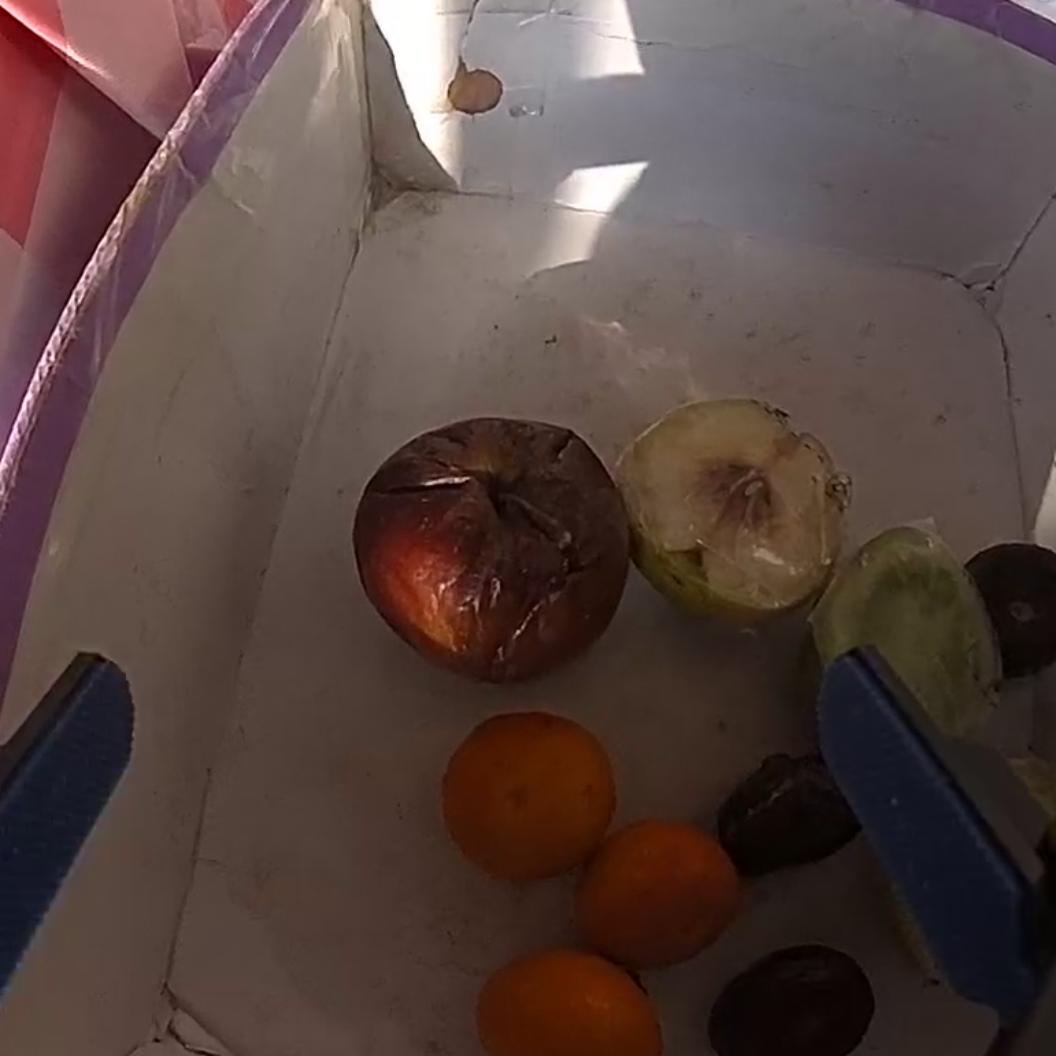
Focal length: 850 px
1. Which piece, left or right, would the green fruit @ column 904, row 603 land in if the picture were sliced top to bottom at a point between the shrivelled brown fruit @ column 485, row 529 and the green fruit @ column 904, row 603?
right
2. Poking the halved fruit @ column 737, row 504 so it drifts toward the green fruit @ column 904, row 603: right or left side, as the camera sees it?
left
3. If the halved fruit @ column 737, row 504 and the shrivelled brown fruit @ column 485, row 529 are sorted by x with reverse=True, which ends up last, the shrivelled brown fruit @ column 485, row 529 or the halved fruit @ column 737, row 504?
the shrivelled brown fruit
